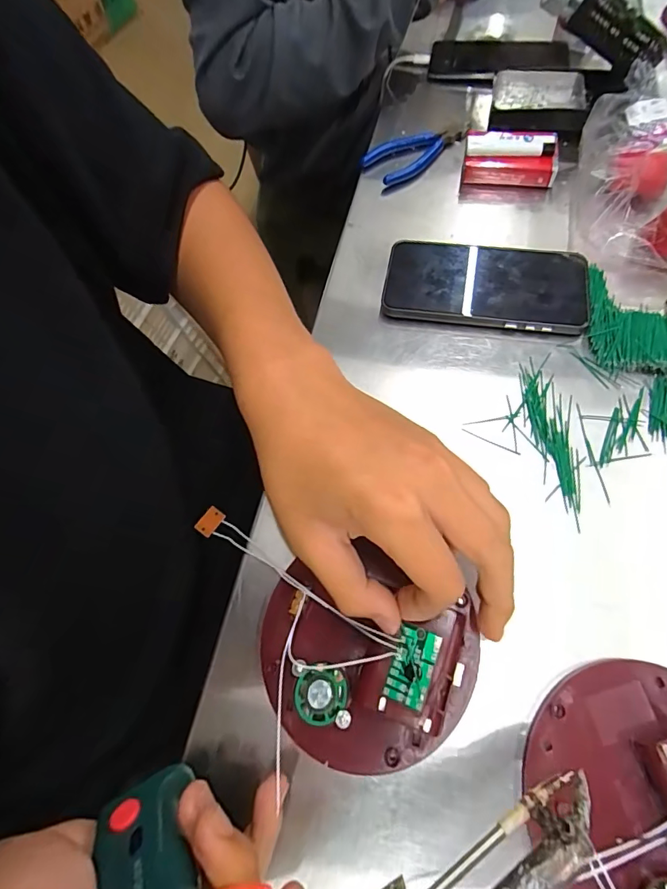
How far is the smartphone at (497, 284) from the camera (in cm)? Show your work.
Opposite edges: (384, 278), (588, 295)
Physical span parallel to the image plane ≈ 16.9 cm
Span in the image = sqrt((588 - 384)^2 + (295 - 278)^2) = 205 px
Focal length ≈ 440 px
Depth = focal length * physical span / span in the image = 440 * 16.9 / 205 = 36.3 cm
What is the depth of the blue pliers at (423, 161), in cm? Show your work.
Opposite edges: (361, 171), (465, 133)
Physical span parallel to the image plane ≈ 11.3 cm
Span in the image = sqrt((465 - 361)^2 + (171 - 133)^2) = 111 px
Depth = focal length * physical span / span in the image = 440 * 11.3 / 111 = 44.8 cm
